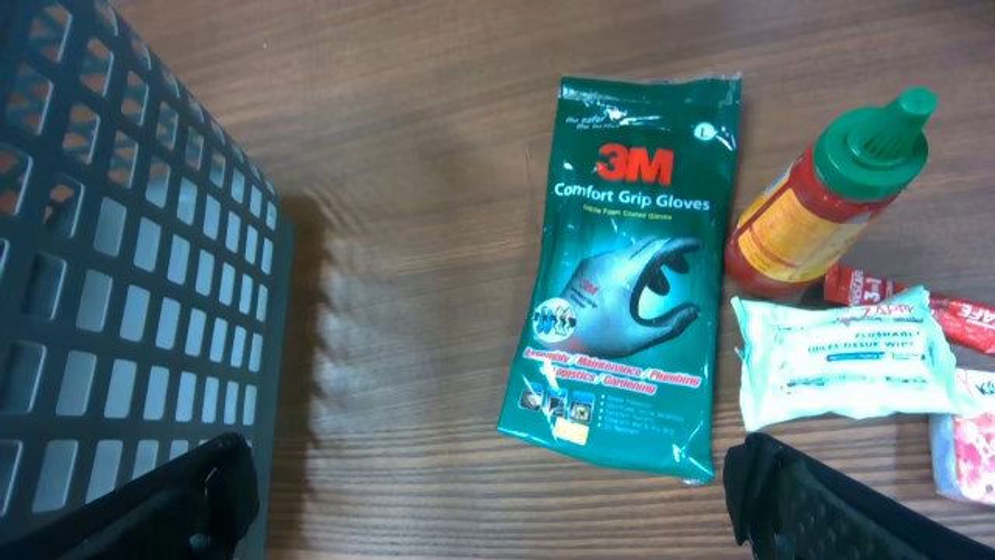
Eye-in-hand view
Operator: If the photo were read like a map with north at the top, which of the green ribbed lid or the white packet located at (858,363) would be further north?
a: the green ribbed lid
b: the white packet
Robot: a
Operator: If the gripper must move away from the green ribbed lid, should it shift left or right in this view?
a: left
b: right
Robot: a
